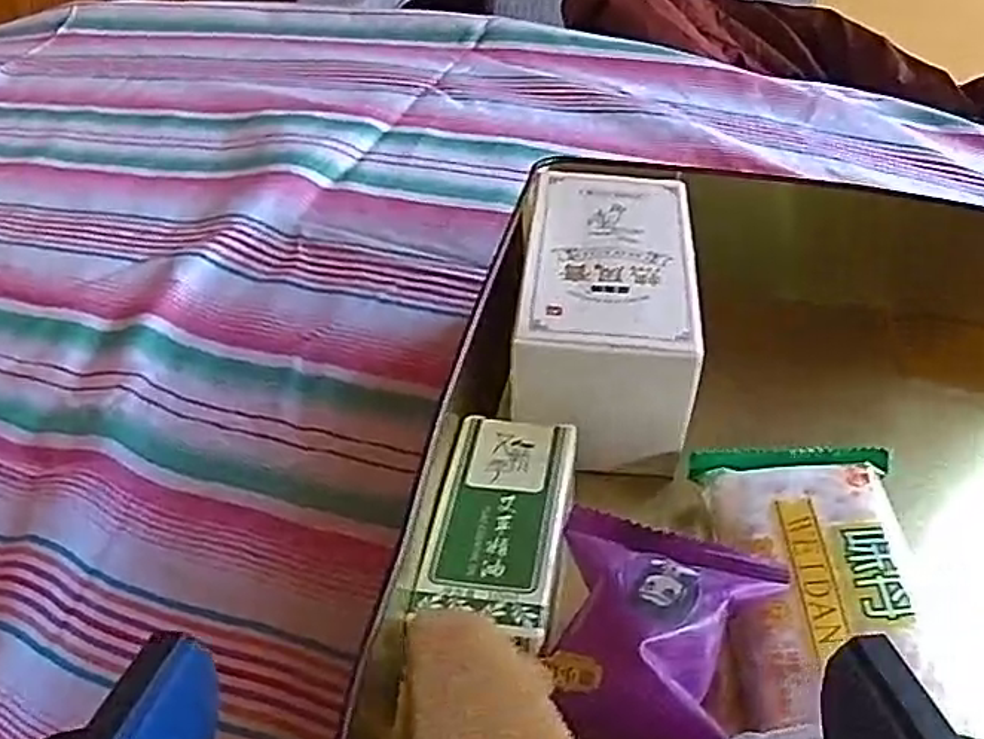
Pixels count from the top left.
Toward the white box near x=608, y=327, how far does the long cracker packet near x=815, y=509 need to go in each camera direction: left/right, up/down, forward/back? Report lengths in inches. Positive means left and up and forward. [+2.2, +1.9, +0.4]
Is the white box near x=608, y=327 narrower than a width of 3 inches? Yes.
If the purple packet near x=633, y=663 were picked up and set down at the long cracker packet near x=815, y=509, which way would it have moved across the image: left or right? right
